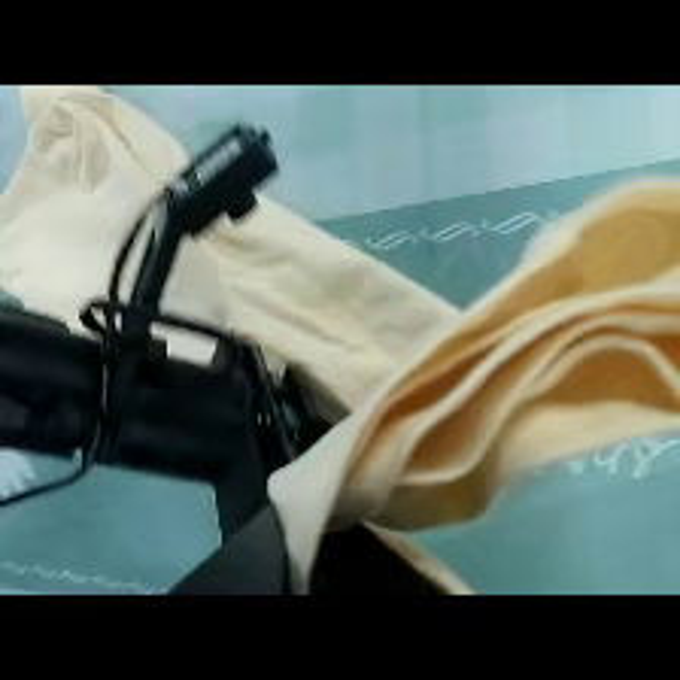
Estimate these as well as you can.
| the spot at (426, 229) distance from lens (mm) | 393 |
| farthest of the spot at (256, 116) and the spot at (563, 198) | spot at (256, 116) |
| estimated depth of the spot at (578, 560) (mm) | 359 |
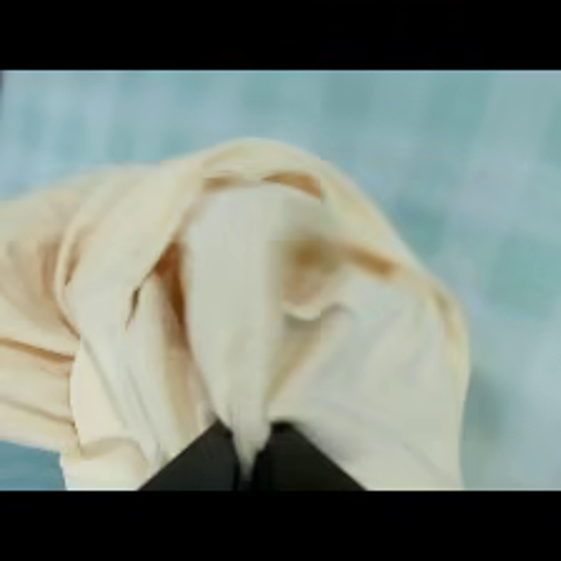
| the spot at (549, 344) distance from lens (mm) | 336 |
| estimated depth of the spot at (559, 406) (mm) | 336 |
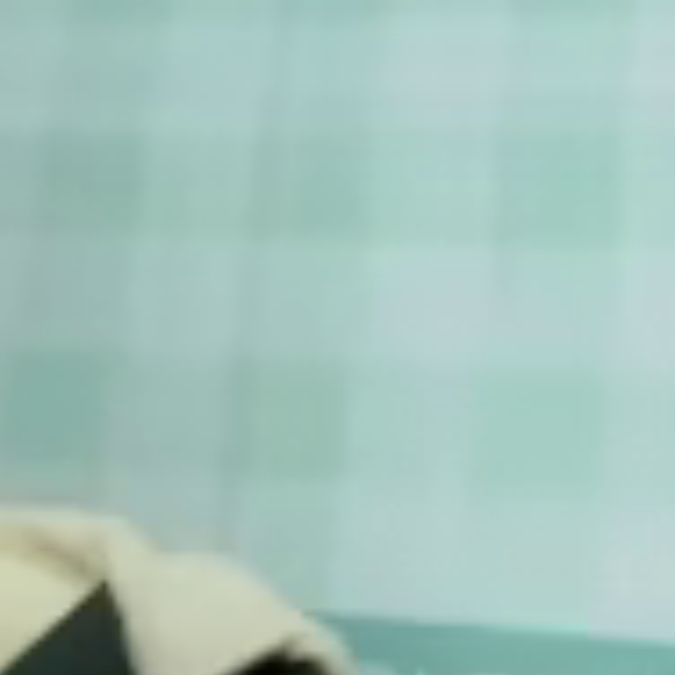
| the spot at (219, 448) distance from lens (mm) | 530 |
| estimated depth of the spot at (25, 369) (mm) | 547 |
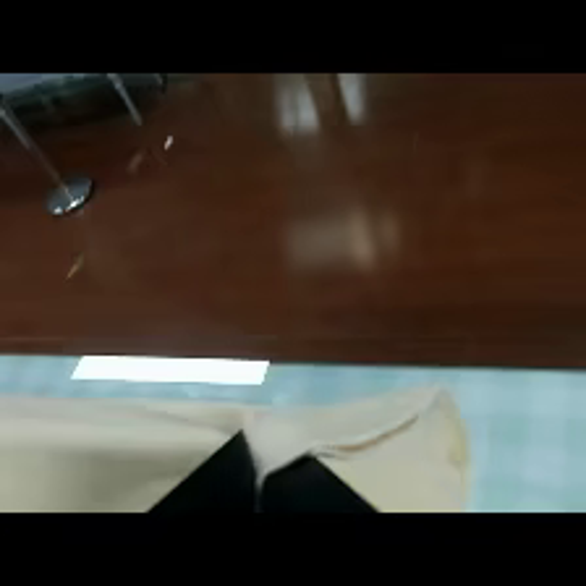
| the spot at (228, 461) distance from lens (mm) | 160 |
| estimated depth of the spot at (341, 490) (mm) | 143 |
